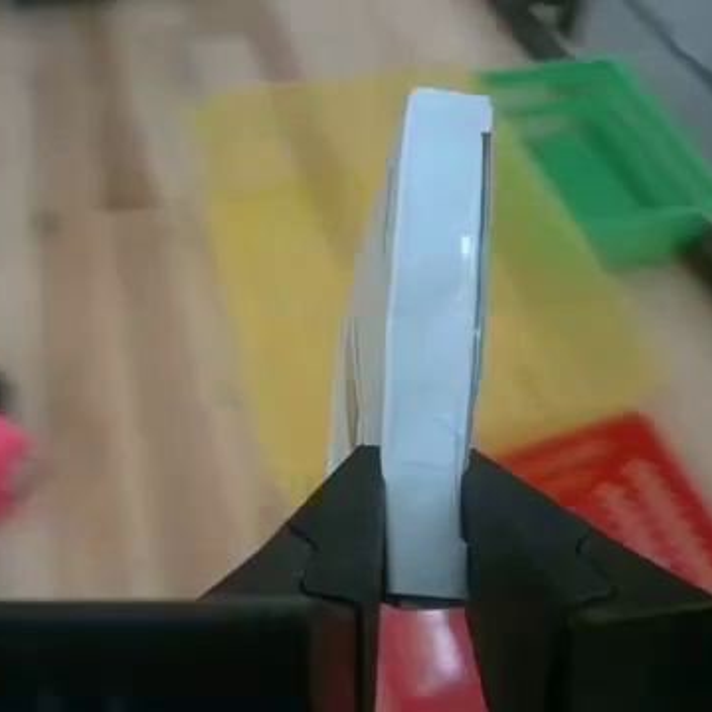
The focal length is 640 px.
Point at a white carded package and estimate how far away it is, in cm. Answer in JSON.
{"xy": [408, 355], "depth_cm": 10.0}
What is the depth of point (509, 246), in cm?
39.9
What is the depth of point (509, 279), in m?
0.400
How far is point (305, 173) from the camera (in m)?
0.447
